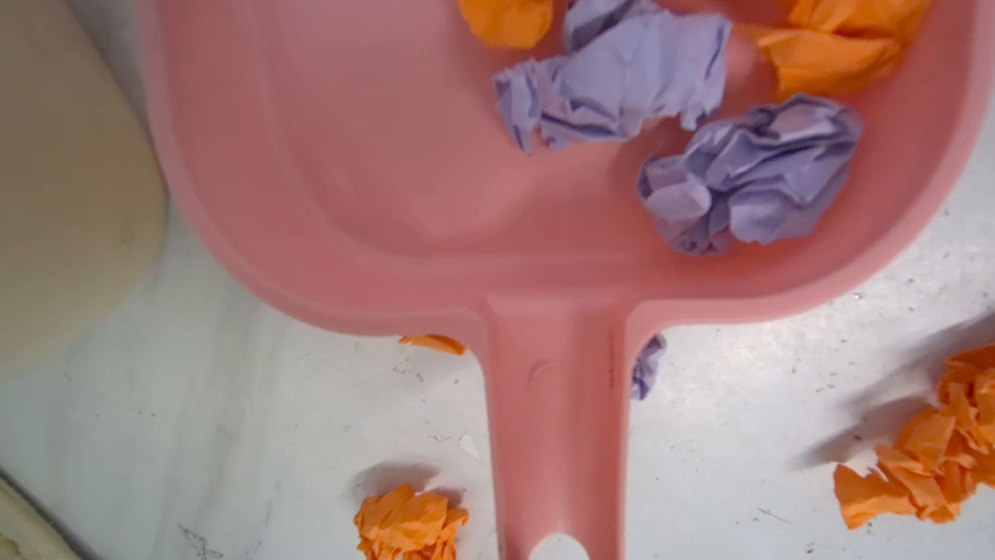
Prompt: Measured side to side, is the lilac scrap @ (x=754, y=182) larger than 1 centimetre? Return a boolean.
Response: true

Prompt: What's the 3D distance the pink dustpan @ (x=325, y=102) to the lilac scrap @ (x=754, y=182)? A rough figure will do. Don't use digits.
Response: ten centimetres

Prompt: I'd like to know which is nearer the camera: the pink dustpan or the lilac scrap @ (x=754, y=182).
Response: the lilac scrap

